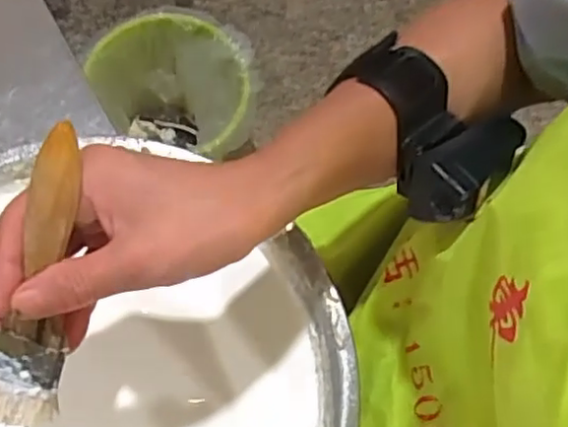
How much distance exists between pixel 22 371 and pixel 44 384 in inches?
0.47

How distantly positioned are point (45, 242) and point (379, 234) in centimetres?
27.9

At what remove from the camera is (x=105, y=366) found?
394 mm

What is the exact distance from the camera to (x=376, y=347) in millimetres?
419

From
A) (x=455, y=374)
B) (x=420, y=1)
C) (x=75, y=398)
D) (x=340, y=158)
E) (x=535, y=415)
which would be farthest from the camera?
(x=420, y=1)

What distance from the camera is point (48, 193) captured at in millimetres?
254

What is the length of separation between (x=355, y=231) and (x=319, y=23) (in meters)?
1.02

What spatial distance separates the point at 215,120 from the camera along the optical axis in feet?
3.79

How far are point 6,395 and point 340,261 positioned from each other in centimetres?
27.1

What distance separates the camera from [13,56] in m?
0.54

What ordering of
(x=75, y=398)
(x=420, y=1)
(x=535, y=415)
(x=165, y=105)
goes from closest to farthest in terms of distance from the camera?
(x=535, y=415), (x=75, y=398), (x=165, y=105), (x=420, y=1)

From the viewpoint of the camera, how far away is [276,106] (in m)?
1.34

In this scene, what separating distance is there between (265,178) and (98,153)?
0.07 metres

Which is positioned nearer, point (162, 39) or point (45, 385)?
point (45, 385)

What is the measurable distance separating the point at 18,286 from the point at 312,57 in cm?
117.2

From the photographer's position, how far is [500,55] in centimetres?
36.1

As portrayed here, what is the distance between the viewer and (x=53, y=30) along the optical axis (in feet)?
1.83

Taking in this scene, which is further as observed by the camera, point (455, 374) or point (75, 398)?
point (75, 398)

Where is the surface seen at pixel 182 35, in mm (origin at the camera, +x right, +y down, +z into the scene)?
(-170, -285, 1071)

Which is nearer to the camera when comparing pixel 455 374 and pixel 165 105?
pixel 455 374

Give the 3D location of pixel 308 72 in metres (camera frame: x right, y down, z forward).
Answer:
(0.041, -0.278, 1.355)

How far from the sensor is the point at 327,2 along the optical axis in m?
1.44

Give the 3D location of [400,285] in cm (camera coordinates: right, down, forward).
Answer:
(7.0, 4.6, 41.0)
